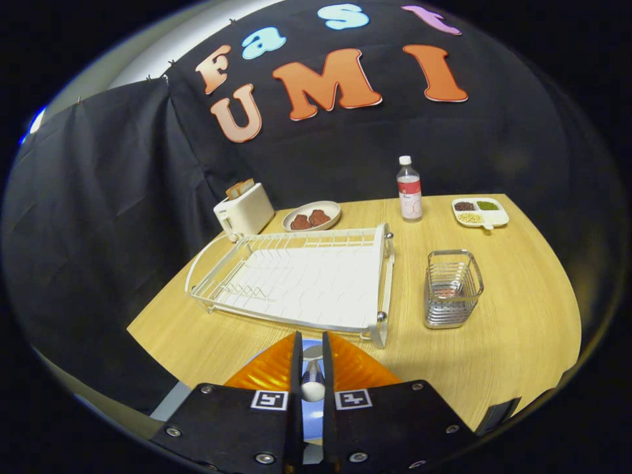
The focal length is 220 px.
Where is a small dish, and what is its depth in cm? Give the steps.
Position in the image: (328, 206)
Edge pixels: (284, 219), (340, 213)
Size in the image = √((340 - 284)² + (219 - 213)²) = 56 px
True size ≈ 18.1 cm
Depth = focal length · true size / size in the image = 220 · 18.1 / 56 = 71.1 cm
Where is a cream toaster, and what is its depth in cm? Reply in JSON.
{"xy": [243, 212], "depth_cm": 62.8}
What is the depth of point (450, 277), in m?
0.28
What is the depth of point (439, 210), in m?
0.51
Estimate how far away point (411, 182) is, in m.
0.44
